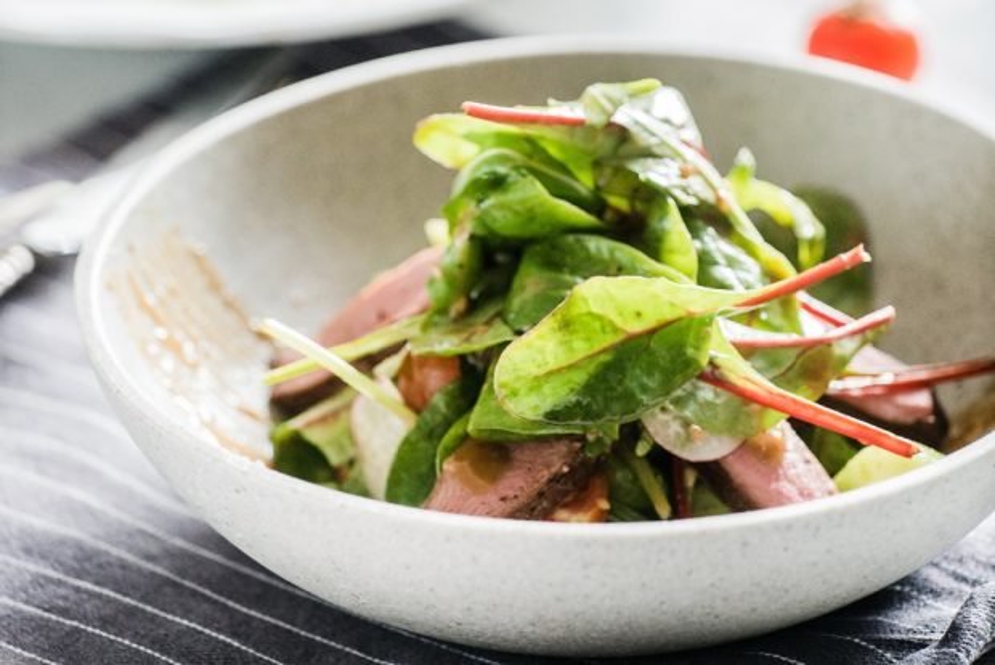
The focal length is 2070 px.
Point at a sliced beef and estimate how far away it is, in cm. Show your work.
Position in the image: (511, 479)
Edge pixels: (432, 490), (594, 466)
Size in the image = √((594 − 432)² + (490 − 466)²) = 164 px
Real size ≈ 3.6 cm
Distance = focal length × real size ÷ size in the image = 2070 × 3.6 ÷ 164 = 45.4 cm
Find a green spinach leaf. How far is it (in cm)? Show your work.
Position in the image: (610, 350)
Edge pixels: (498, 395), (742, 296)
Size in the image = √((742 − 498)² + (395 − 296)²) = 263 px
Real size ≈ 5.6 cm
Distance = focal length × real size ÷ size in the image = 2070 × 5.6 ÷ 263 = 44.1 cm
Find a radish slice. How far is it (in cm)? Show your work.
Position in the image: (376, 439)
Edge pixels: (377, 381), (377, 498)
Size in the image = 498 − 381 = 117 px
Real size ≈ 2.8 cm
Distance = focal length × real size ÷ size in the image = 2070 × 2.8 ÷ 117 = 49.5 cm
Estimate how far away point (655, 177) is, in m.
0.472
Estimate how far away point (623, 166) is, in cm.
47.7
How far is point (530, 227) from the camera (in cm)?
47.6
